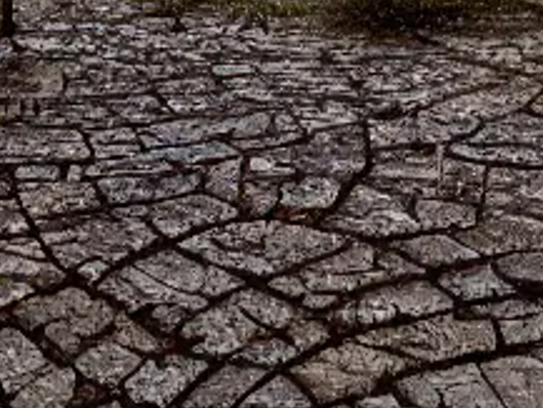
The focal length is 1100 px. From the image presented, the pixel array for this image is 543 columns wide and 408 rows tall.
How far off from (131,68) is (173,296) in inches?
269

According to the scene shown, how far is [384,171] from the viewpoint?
30.0 ft

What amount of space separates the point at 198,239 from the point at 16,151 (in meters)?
2.53

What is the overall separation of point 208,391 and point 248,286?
1.20 meters

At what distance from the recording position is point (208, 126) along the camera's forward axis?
34.3 feet

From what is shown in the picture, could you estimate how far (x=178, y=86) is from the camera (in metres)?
12.2

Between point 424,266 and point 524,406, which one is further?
point 424,266

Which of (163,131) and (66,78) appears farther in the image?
(66,78)

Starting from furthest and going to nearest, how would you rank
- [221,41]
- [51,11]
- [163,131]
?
[51,11] → [221,41] → [163,131]

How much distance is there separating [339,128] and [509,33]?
263 inches

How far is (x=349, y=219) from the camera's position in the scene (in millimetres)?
8112

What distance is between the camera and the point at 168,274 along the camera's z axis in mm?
7121

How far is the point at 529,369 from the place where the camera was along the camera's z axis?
630 centimetres

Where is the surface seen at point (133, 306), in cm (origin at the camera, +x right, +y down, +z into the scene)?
(-83, 62, 669)

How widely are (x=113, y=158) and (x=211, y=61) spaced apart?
15.6 feet

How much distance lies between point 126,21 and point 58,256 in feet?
36.0

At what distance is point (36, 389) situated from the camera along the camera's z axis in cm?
581

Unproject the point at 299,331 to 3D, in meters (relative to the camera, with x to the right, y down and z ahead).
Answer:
(0.14, 0.72, 6.52)

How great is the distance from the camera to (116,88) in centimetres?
1204

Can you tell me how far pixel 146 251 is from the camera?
24.3 feet

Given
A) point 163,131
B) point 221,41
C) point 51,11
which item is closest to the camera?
point 163,131

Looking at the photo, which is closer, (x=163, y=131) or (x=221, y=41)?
(x=163, y=131)

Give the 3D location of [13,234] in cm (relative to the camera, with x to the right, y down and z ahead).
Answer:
(-180, 22, 759)
